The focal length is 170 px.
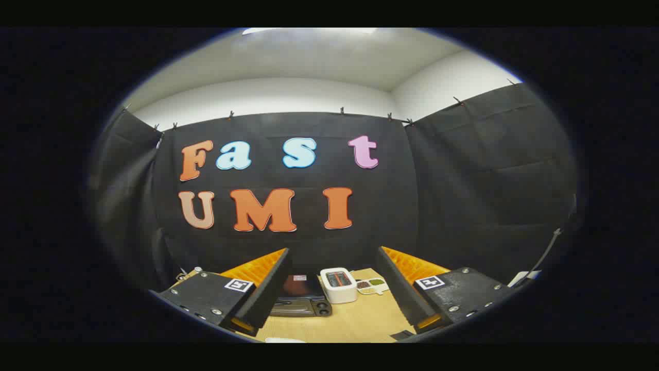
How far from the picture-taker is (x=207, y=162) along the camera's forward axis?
0.843 m

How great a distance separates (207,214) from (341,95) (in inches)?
74.11

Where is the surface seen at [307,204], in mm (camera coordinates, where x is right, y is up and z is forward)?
(-149, -81, 946)

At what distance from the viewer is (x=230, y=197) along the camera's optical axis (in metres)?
0.865

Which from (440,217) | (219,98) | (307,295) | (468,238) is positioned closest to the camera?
(307,295)

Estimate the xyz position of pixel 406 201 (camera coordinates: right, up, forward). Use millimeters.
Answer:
(499, -73, 1074)

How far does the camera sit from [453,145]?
82.1 cm

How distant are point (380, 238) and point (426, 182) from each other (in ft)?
1.768

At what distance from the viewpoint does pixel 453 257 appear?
2.585 ft

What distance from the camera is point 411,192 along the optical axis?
108.8 centimetres

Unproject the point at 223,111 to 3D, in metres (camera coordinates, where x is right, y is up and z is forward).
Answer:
(-1.143, 0.972, 1.270)

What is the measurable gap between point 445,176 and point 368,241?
0.689 meters

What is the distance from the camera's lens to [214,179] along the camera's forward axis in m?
0.850

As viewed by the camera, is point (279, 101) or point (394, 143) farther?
point (279, 101)

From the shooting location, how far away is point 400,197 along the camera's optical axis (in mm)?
1067

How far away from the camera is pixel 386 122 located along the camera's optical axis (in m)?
1.106

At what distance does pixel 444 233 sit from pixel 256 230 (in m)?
1.162

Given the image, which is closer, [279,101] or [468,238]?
[468,238]

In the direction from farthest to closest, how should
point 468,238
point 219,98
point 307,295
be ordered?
point 219,98, point 468,238, point 307,295

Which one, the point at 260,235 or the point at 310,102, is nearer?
the point at 260,235

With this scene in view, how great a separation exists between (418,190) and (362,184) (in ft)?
1.465

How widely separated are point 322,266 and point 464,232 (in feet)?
2.977

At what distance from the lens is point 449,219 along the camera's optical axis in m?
0.867
